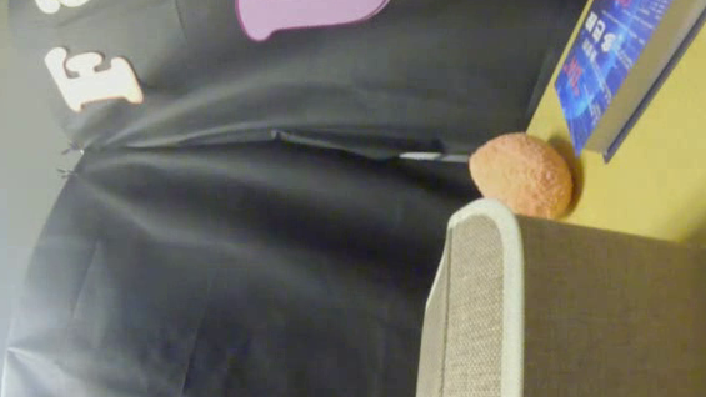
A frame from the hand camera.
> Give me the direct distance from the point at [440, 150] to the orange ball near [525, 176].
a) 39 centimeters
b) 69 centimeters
a)
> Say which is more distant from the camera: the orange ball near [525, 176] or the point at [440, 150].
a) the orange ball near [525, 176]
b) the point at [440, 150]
b)
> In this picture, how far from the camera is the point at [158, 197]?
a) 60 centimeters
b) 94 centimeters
b)
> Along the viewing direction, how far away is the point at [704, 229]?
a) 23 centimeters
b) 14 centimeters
a)
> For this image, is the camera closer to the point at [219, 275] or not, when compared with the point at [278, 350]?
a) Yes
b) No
b)
